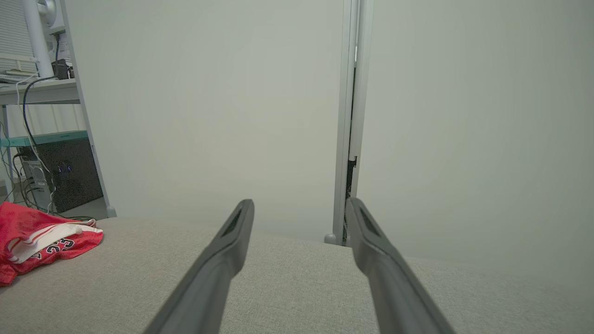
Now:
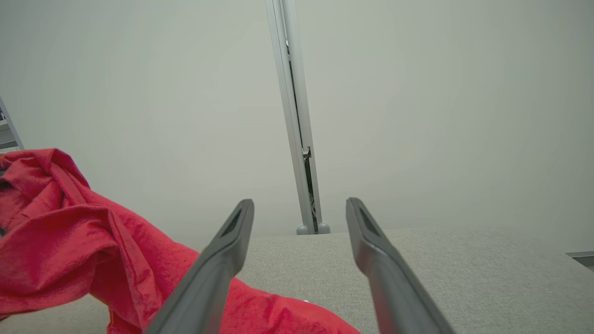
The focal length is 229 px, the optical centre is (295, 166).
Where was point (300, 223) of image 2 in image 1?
[330, 231]
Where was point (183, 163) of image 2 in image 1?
[229, 148]
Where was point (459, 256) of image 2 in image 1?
[511, 307]
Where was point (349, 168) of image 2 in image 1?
[392, 186]
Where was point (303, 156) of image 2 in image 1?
[348, 164]
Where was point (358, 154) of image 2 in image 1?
[405, 174]
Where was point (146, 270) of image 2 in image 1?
hidden
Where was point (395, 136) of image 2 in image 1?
[450, 163]
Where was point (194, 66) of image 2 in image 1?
[260, 57]
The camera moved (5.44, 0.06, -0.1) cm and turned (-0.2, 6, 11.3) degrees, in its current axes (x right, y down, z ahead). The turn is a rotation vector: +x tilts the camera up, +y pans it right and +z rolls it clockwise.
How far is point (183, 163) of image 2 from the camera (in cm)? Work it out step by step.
In image 1: (229, 148)
Lens distortion: small
Corrected for the turn = (229, 148) rotated by (0.2, -6, -11.3) degrees = (200, 163)
Shift in x = 200 - 183 = 17 px
Pixels from centre = 200 - 295 = -95 px
Depth = (focal length · move right - pixels from centre · move ahead) / shift = (229 · 5.44 - (-95) · (-0.1)) / 17 = (1245.76 - 9.5) / 17 = 1236.26 / 17 = 72.7 cm
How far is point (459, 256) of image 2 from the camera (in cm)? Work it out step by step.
In image 1: (511, 307)
Lens distortion: too large to triangulate
Depth ≈ 33.8 cm
